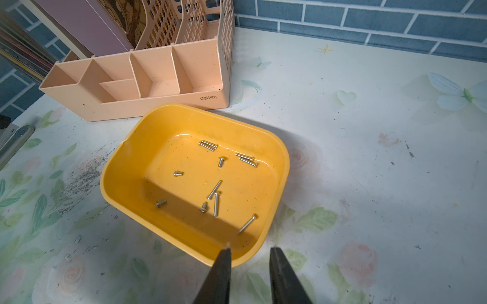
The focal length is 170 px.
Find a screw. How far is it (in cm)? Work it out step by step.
Location: (254, 216)
Edges: (237, 233), (256, 214)
Size in pixels = √((256 − 237)² + (233 − 214)²) = 27 px
Real size ≈ 3.7 cm
Depth = focal length × real size ÷ size in pixels = 170 × 3.7 ÷ 27 = 23.3 cm
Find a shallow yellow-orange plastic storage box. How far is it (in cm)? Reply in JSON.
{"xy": [159, 149], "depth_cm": 32.3}
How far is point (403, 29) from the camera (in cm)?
35.4
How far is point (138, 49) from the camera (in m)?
0.337
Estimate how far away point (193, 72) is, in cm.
35.7
